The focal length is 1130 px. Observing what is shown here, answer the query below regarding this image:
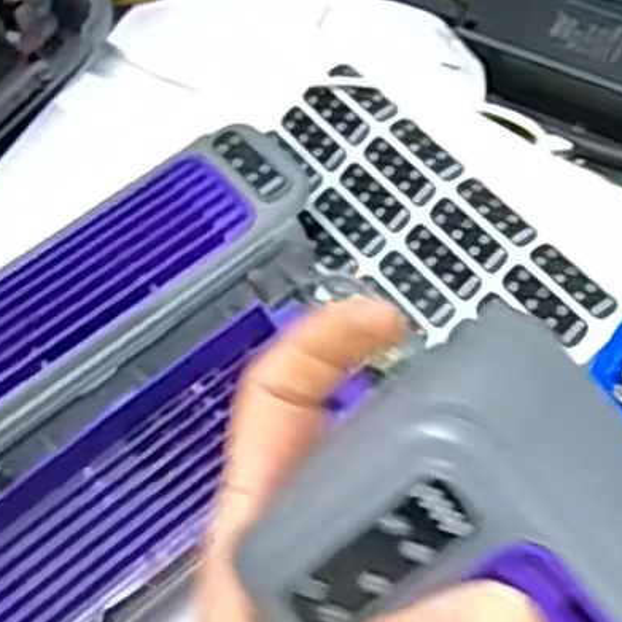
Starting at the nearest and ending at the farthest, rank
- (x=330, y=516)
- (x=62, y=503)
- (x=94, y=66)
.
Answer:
(x=330, y=516)
(x=62, y=503)
(x=94, y=66)

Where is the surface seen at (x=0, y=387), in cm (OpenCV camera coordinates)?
(-11.3, 2.7, 42.2)

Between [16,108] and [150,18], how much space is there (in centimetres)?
8.2

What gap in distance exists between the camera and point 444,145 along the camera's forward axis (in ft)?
1.52

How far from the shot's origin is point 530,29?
18.82 inches

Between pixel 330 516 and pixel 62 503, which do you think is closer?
pixel 330 516

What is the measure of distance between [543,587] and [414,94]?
0.32m

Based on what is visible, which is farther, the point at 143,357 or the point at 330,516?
the point at 143,357

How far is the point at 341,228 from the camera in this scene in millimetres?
466

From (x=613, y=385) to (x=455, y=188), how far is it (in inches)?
4.02

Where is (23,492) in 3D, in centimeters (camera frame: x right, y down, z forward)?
(-10.0, 6.2, 40.5)

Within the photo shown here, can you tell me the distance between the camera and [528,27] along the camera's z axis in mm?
479

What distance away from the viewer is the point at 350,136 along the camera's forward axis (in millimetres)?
475

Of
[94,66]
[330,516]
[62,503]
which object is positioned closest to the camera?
[330,516]

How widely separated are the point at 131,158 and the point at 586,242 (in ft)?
0.69

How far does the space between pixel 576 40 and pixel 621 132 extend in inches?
1.73

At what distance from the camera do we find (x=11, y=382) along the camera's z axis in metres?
0.42

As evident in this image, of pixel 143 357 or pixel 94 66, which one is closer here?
pixel 143 357

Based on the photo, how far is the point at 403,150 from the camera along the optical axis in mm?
465

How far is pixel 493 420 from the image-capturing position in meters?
0.20

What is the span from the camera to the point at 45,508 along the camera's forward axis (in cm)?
40.9

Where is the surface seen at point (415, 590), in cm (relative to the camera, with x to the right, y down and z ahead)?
(1.9, 4.9, 20.5)

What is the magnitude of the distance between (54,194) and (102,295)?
9.6cm
